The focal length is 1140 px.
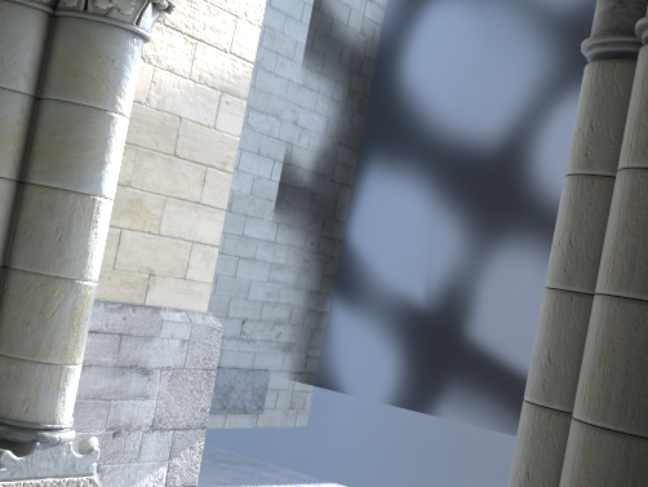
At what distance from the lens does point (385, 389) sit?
14.4ft

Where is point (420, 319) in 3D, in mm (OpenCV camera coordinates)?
(366, 290, 4338)

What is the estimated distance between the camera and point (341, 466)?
9314mm

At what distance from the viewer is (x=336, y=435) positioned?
369 inches

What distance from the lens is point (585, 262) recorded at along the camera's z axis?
2213 millimetres

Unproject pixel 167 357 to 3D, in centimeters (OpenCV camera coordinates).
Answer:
(-54, 40, 398)

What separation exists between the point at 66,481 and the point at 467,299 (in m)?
1.73

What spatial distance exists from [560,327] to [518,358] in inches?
75.2

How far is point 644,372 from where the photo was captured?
6.44ft

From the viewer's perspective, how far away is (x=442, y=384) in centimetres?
425

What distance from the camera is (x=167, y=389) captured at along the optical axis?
13.1 ft

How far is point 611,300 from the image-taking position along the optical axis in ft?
6.65

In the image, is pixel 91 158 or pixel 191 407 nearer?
pixel 91 158

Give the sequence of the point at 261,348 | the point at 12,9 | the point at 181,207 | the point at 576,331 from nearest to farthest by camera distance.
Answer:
the point at 576,331 → the point at 12,9 → the point at 181,207 → the point at 261,348

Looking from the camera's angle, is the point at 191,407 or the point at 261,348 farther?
the point at 261,348

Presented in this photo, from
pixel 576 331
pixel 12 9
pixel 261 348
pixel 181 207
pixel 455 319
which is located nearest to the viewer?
pixel 576 331

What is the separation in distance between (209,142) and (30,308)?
1215 mm

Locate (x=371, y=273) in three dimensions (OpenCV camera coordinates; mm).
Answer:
(185, 117, 4479)

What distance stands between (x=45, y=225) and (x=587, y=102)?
4.89 feet

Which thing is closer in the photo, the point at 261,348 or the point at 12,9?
the point at 12,9

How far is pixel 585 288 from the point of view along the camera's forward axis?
221 centimetres

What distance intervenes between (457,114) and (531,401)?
2249 millimetres

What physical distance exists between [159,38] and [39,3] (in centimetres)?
76
